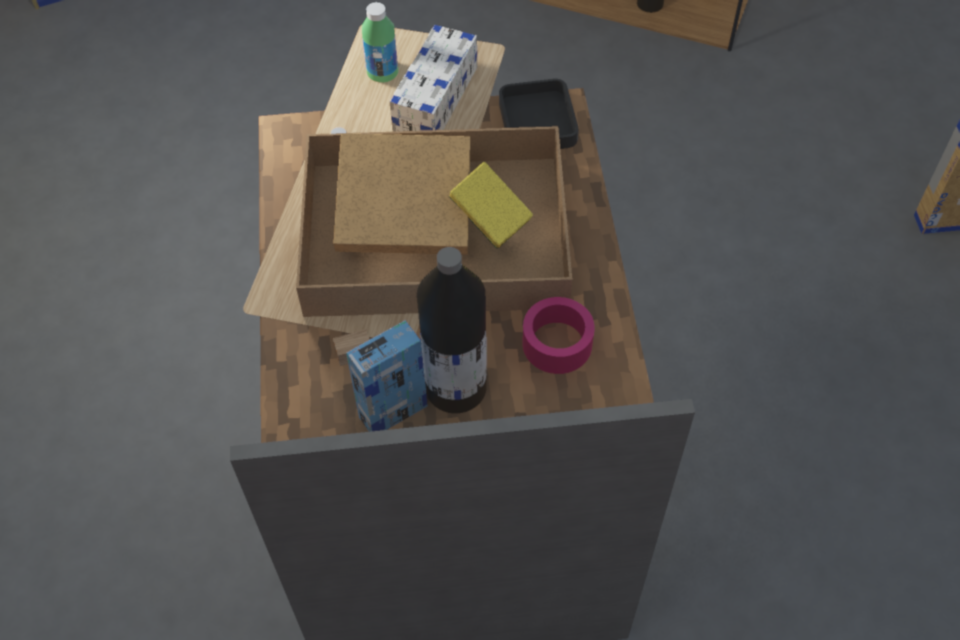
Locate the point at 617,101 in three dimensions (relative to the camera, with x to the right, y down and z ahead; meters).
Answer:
(0.349, -0.555, 2.930)

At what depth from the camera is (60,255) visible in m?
2.67

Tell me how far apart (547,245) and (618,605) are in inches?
25.97

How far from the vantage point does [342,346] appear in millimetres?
1666

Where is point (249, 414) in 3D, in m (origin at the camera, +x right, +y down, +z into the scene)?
(-0.487, 0.199, 2.436)

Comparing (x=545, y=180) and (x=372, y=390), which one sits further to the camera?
(x=545, y=180)

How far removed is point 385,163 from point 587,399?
475mm

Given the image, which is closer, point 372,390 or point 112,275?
point 372,390

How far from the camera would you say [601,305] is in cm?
173.7

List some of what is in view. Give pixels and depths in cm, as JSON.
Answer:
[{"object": "sponge", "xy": [490, 205], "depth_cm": 171.4}]

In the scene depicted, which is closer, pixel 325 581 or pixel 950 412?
pixel 325 581

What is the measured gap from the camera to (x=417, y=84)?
6.221 ft

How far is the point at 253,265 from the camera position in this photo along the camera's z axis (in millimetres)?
2653

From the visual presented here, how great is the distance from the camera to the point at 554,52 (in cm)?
303.1

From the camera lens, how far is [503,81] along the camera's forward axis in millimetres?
2973

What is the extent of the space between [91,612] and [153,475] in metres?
0.30

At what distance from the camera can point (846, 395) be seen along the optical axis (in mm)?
2447

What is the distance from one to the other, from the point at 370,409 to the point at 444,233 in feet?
1.04
